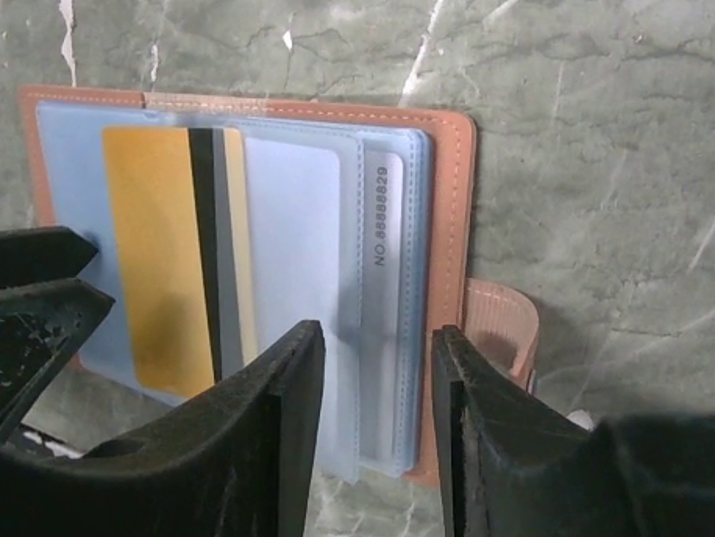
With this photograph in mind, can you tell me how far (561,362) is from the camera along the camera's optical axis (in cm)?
14.9

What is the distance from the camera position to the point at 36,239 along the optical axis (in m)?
0.20

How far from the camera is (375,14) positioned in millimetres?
148

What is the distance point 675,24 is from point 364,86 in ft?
0.24

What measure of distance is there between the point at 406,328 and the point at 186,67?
99mm

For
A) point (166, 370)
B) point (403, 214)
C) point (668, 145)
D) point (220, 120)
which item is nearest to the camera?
point (668, 145)

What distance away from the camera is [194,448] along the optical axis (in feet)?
0.25

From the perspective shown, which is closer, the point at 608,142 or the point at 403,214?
the point at 608,142

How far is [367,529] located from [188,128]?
134 millimetres

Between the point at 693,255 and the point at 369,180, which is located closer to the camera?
the point at 693,255

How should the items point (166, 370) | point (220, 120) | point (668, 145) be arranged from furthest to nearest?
1. point (166, 370)
2. point (220, 120)
3. point (668, 145)

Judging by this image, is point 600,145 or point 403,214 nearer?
point 600,145

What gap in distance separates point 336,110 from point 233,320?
6.9 cm

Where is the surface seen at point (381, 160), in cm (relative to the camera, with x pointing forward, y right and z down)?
(14.9, 0.6, -2.6)

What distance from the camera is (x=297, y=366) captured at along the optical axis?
12.3 centimetres

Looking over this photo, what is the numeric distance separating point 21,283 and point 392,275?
0.12 metres

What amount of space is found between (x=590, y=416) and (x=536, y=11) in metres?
0.10

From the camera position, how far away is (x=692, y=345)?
0.437ft

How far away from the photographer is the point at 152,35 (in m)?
0.18

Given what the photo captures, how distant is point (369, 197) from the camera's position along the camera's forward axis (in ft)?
0.50

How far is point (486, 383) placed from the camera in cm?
10.0

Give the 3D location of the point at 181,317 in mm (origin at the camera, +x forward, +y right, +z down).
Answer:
(193, -54, 15)

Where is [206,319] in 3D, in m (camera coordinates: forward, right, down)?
(0.188, -0.045, 0.015)
